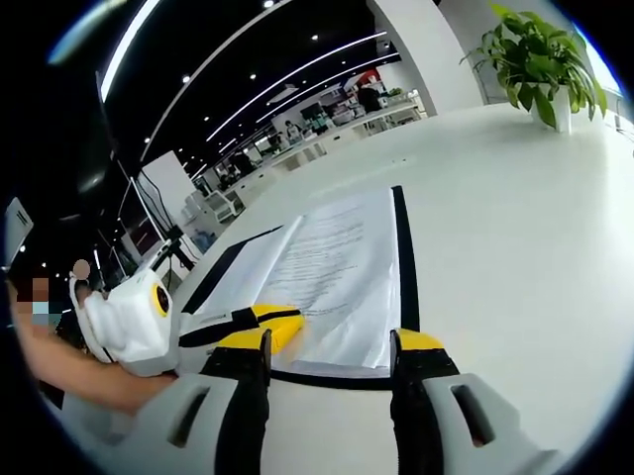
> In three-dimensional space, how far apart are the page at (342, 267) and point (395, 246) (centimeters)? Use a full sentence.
A string stretched from the page at (342, 267) to point (395, 246) would measure 6.4 cm.
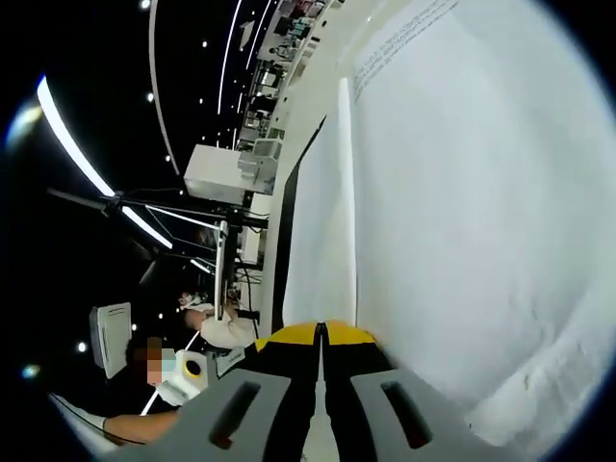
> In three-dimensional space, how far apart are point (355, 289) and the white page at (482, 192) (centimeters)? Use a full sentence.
A string stretched from point (355, 289) to the white page at (482, 192) would measure 8.1 cm.
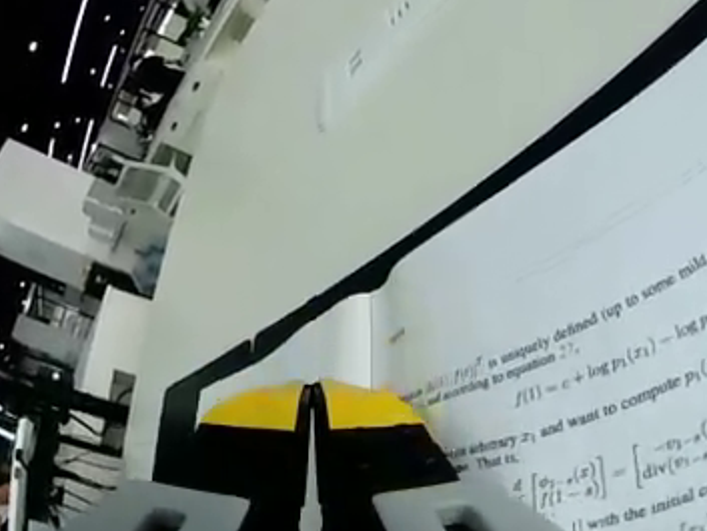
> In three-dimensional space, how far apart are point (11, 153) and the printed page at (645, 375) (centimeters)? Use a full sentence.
A string stretched from point (11, 153) to the printed page at (645, 375) would measure 516.4 cm.
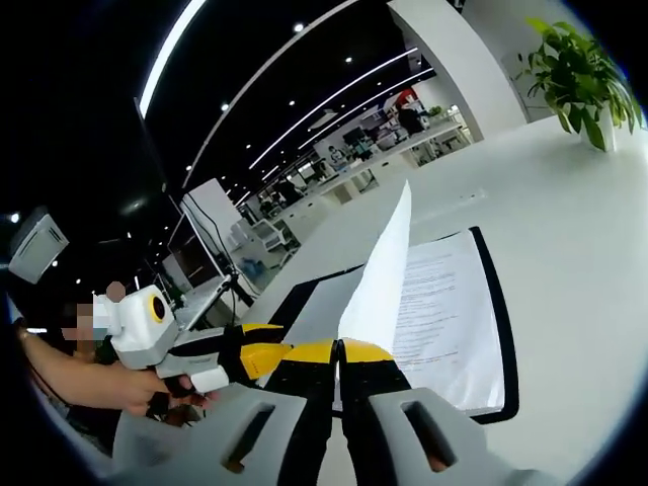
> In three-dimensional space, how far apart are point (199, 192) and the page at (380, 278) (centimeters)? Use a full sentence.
A string stretched from point (199, 192) to the page at (380, 278) would measure 504.2 cm.
